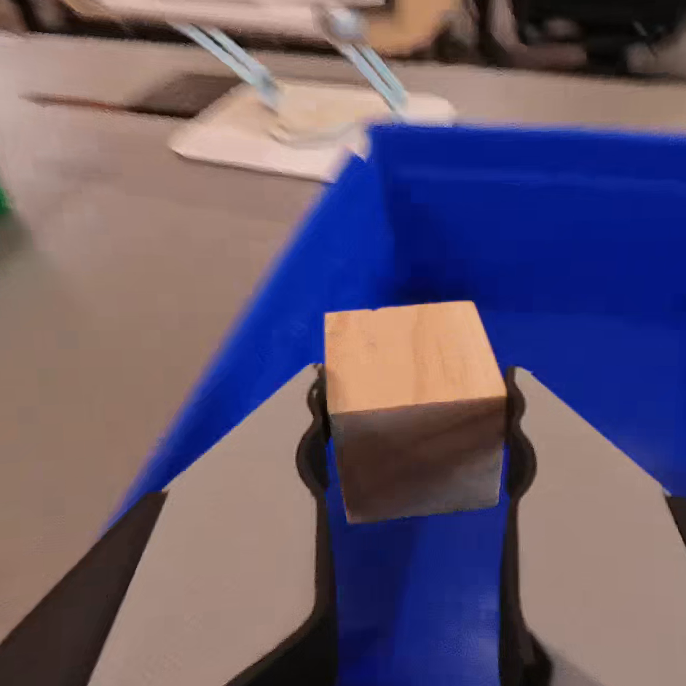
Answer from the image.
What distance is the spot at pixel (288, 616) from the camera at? 7.0 cm
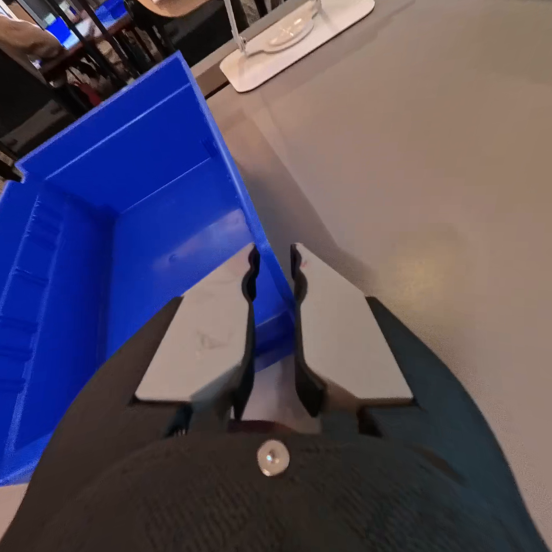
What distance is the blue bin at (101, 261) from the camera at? 30.6 cm
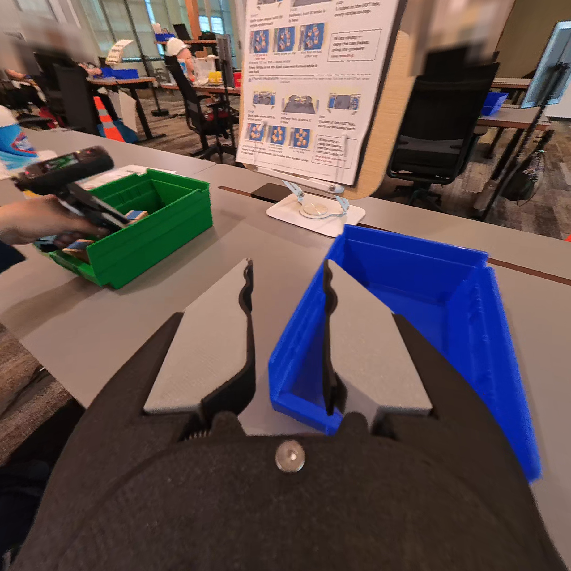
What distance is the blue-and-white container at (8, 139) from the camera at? 63.5 cm
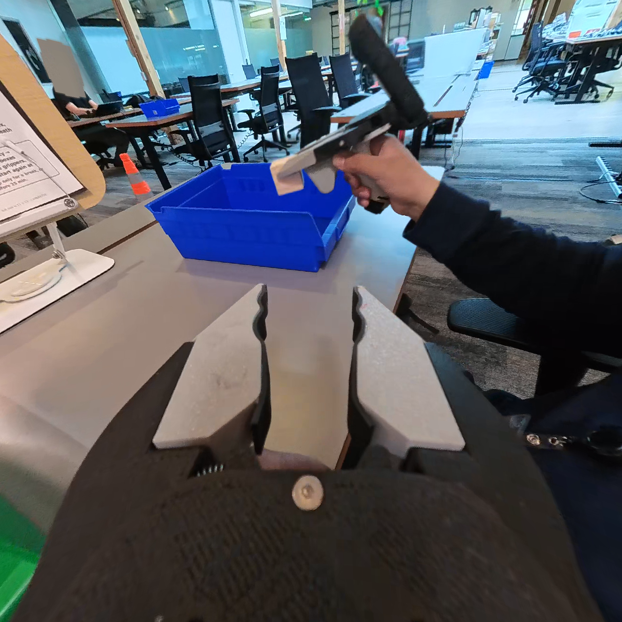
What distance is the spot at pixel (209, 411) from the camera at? 6.9 cm
